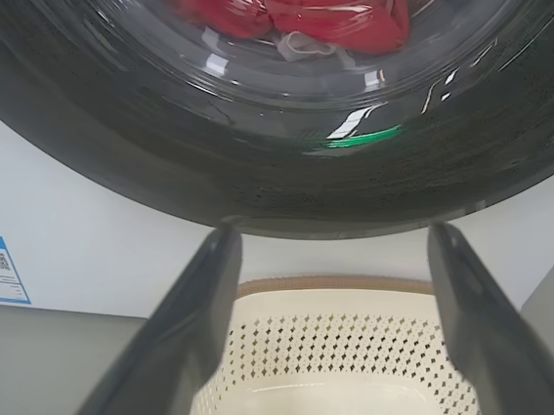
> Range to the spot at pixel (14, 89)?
312 millimeters
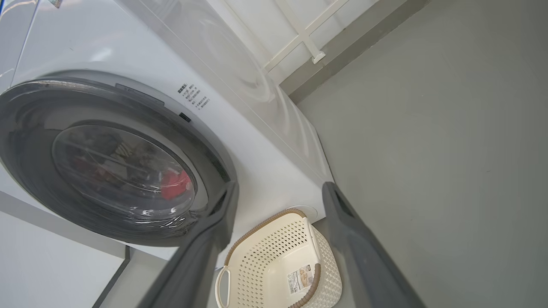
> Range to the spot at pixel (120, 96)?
313 millimeters
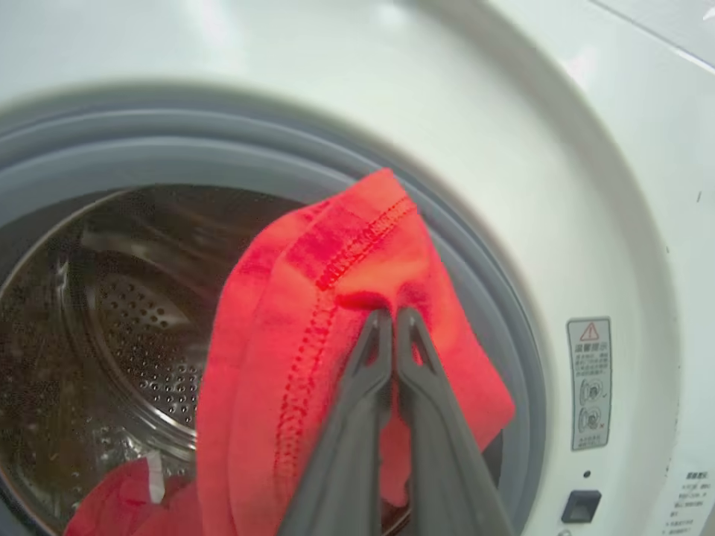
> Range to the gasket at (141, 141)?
132 millimeters
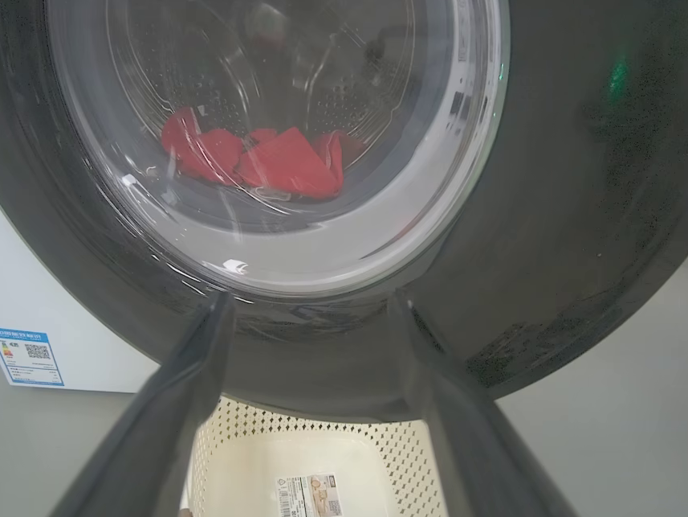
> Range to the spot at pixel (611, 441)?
699 millimeters
